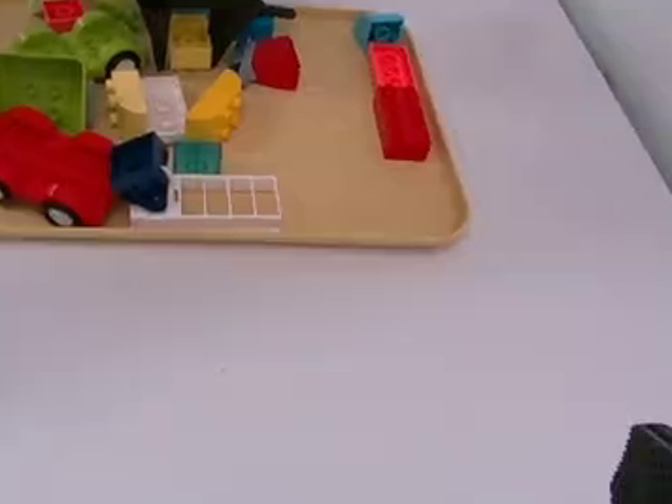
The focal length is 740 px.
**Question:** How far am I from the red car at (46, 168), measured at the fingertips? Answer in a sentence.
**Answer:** Measured from the fingertips, the red car at (46, 168) is 390 mm away.

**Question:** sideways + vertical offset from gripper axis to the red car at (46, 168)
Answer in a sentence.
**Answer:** The alignment correction needed for the red car at (46, 168) in the gripper's frame is 137 mm left and 109 mm down.

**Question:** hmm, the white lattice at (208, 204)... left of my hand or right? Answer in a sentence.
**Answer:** With respect to the fingers, the white lattice at (208, 204) is located on the left.

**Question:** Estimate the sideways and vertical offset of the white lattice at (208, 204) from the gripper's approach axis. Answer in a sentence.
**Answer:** The sideways and vertical offset from the gripper's axis to the white lattice at (208, 204) is 39 mm left and 140 mm down.

